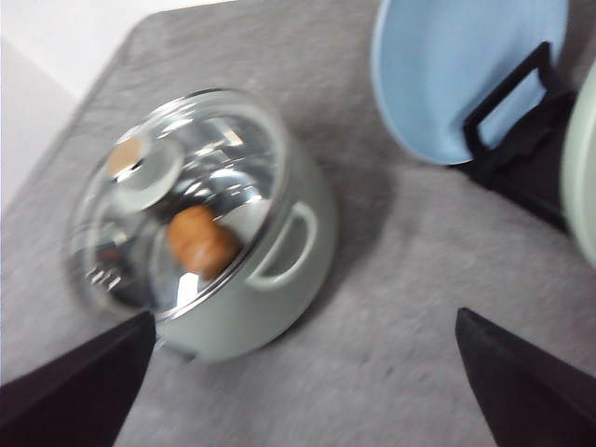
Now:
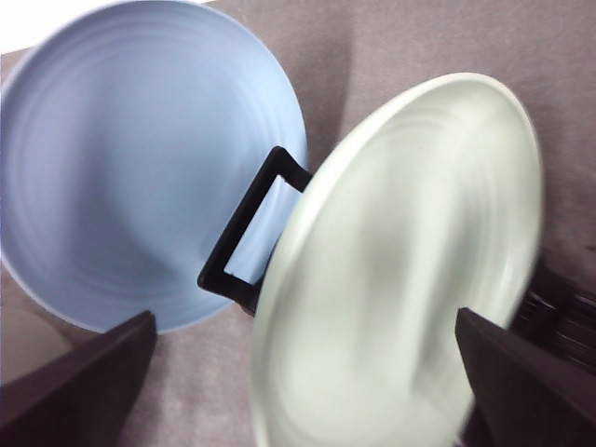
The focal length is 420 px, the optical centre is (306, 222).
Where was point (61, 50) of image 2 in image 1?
out of view
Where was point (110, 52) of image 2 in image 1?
out of view
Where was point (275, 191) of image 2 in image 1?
[523, 85]
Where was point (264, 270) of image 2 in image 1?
[497, 144]
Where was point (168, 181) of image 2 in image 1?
[454, 51]
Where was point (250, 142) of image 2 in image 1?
[518, 39]
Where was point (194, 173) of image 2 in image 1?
[471, 52]
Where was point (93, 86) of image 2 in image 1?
out of view
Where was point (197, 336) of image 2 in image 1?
[420, 191]
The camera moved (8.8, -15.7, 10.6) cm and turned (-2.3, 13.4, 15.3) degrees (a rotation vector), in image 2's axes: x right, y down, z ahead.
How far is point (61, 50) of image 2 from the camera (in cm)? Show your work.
Same point in image 1: out of view, so can't triangulate
Estimated depth ~ 20.8 cm
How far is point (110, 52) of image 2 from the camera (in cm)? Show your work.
Same point in image 1: out of view, so can't triangulate
Estimated depth ~ 22.9 cm
